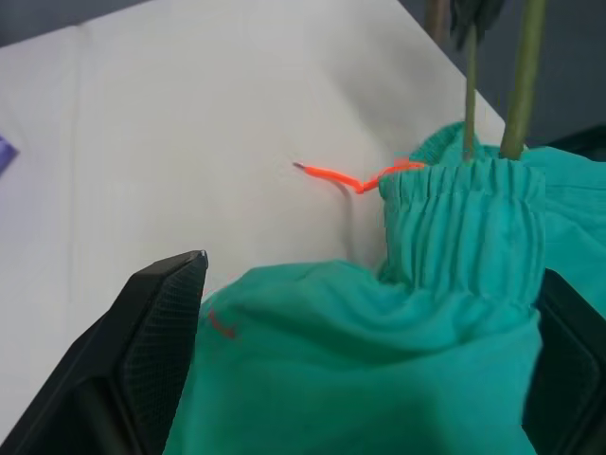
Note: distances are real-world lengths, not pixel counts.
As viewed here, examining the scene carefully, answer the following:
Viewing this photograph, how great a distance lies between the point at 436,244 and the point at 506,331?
0.068 feet

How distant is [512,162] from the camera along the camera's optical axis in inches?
2.91

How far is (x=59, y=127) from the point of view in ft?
1.28

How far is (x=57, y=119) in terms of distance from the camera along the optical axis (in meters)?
0.40

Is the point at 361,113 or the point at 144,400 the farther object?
the point at 361,113

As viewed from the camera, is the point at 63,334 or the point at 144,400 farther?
the point at 63,334

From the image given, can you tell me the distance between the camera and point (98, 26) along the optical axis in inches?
18.77

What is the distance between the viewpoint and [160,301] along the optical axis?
7.2 cm

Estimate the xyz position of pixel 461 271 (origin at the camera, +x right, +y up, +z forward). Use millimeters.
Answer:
(31, -8, 74)

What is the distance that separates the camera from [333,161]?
310 millimetres

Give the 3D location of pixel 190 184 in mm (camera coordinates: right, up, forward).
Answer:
(-97, 39, 323)

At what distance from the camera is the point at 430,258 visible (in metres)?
0.08

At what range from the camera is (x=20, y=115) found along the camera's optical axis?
1.338 ft

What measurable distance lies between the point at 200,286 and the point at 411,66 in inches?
13.37

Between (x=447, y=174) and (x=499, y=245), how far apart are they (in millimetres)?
18

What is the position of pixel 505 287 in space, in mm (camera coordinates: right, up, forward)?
(38, -11, 70)

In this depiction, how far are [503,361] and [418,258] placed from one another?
0.03 m

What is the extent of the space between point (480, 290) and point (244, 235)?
0.754 ft

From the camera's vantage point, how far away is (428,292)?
0.07 m

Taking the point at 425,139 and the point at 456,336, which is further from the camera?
the point at 425,139
